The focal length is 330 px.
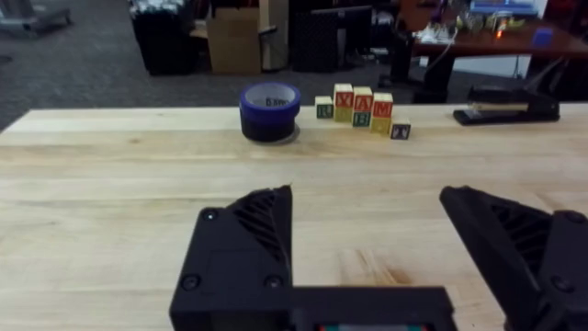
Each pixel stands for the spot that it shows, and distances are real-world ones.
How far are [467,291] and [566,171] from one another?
0.30 meters

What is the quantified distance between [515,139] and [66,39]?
5.03 meters

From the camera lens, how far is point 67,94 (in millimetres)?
2862

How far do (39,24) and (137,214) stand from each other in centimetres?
537.2

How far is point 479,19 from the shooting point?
1.41 metres

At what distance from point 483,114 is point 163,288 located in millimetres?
583

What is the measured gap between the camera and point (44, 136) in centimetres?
57.6

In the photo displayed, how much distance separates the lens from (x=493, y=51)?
1309 millimetres

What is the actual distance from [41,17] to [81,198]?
534.4 centimetres

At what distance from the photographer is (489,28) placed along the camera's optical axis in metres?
1.45

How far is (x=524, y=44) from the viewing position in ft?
4.33

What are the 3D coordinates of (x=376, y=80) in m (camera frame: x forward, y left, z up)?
(3.029, -0.768, 0.800)

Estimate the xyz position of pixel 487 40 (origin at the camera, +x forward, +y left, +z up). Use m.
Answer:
(1.360, -0.797, 0.520)

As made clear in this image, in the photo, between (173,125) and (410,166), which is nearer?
(410,166)

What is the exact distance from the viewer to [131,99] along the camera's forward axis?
2770mm

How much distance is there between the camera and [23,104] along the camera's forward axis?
270.3 cm

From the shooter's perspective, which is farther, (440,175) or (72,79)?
(72,79)

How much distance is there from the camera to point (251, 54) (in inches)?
120.76

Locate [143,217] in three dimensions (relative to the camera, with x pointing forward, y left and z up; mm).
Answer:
(417, 184, -60)

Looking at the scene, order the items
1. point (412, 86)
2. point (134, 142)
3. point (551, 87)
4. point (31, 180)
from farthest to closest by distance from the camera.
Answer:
1. point (412, 86)
2. point (551, 87)
3. point (134, 142)
4. point (31, 180)

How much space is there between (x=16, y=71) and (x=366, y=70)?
3441mm

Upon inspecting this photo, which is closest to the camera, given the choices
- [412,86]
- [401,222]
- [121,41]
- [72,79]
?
[401,222]
